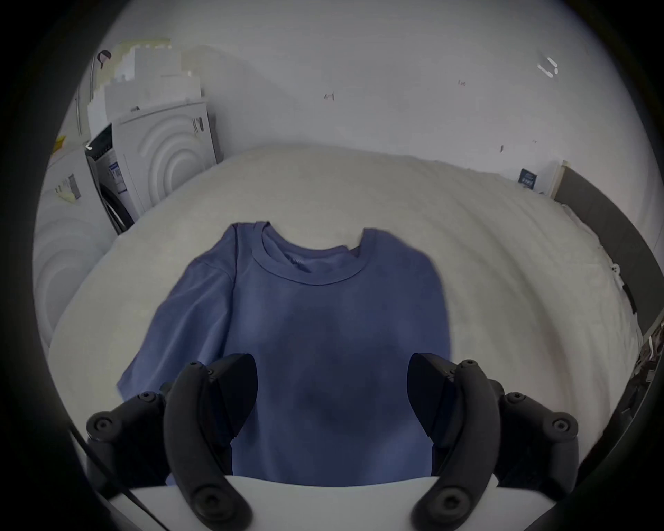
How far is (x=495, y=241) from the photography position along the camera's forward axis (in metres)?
0.30

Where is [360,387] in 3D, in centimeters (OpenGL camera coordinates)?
(2.4, -10.5, -14.9)

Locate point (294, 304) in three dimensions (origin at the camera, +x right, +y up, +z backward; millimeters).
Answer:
(-40, -41, -205)

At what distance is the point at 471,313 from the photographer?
7.64 inches

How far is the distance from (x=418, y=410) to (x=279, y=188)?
44.6 centimetres

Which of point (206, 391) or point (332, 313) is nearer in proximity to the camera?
point (206, 391)

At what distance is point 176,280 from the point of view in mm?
217

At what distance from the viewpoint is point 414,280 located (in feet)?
0.72

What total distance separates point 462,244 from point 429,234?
0.06 m

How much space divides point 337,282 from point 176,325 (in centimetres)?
18.6

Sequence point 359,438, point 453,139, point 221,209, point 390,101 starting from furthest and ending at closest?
point 453,139 → point 390,101 → point 221,209 → point 359,438

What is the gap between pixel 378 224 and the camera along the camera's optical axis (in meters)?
0.31

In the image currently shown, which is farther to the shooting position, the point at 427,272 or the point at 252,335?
the point at 427,272

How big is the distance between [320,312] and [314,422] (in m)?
0.11

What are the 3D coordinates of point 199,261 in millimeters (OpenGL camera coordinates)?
(-179, 7, -225)

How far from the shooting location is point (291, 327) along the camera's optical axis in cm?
18.7

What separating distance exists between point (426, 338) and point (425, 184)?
0.45 metres

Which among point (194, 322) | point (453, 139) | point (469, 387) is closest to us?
point (469, 387)

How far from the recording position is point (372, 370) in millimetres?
159

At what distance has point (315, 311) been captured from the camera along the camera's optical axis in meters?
0.20

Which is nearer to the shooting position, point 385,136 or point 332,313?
point 332,313

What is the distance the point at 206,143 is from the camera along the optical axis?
707 millimetres

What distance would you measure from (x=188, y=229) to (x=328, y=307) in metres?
0.31
